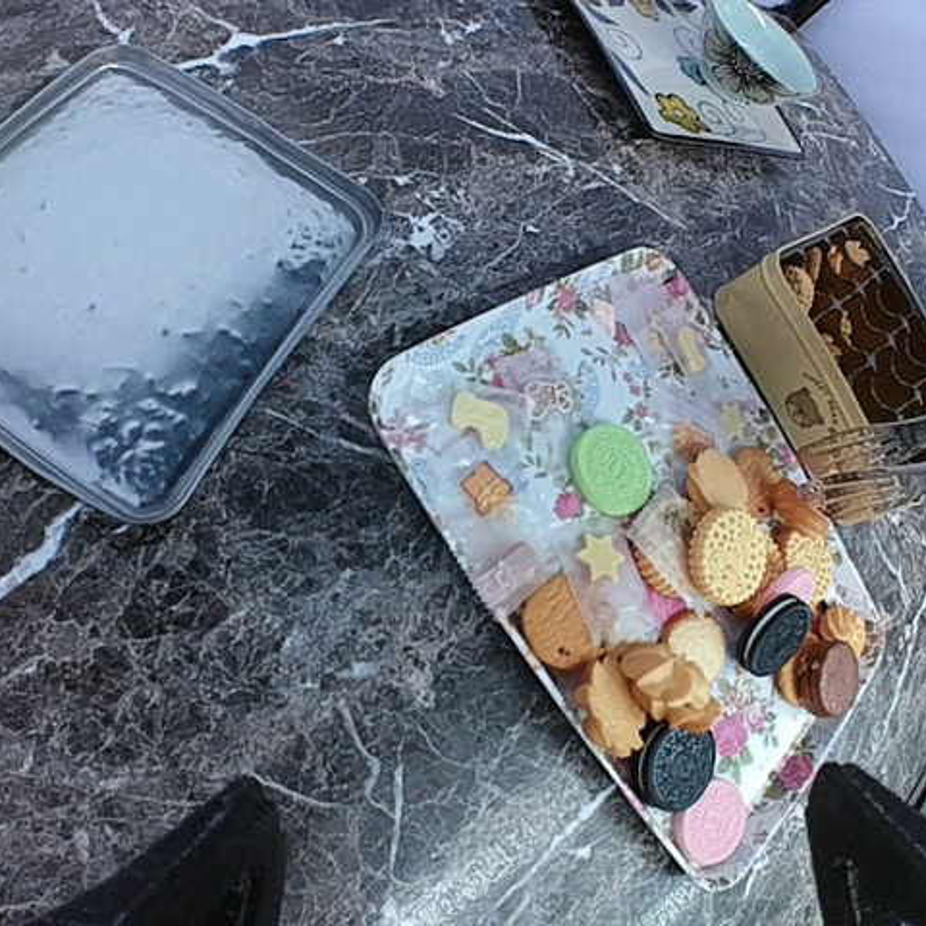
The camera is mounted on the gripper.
Centering the claw on the square flower-patterned plate near [577, 319] means moving it 1.9 centimeters right and 1.9 centimeters up.
Laterally, the tan round cookie near [728, 554] lies away from the gripper tips by 8.9 centimeters right.
Looking down the gripper's axis, the fingertips are behind the tan round cookie near [728, 554] by 20.0 centimeters.
